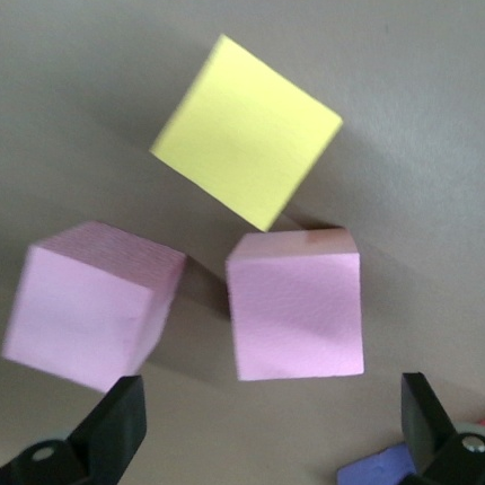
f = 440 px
Q: When listing objects in order starting from the image's right edge, does the pink block at (98,284) come after or before the gripper?
A: After
Q: With respect to the pink block at (98,284), does a rightward slide of the gripper in the camera image move it toward it or away from it?
A: Away from it
